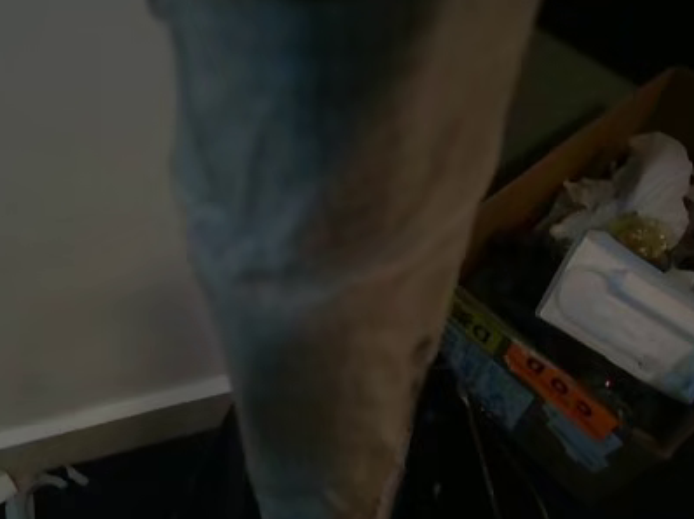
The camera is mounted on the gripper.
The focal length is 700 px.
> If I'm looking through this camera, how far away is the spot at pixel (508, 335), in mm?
Roughly 628 mm.
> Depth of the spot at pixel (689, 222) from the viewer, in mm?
Close to 781 mm.
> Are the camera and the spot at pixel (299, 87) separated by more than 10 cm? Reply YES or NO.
NO
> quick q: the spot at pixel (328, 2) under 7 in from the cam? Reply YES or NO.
YES
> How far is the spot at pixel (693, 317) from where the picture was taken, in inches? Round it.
I'd say 26 in.
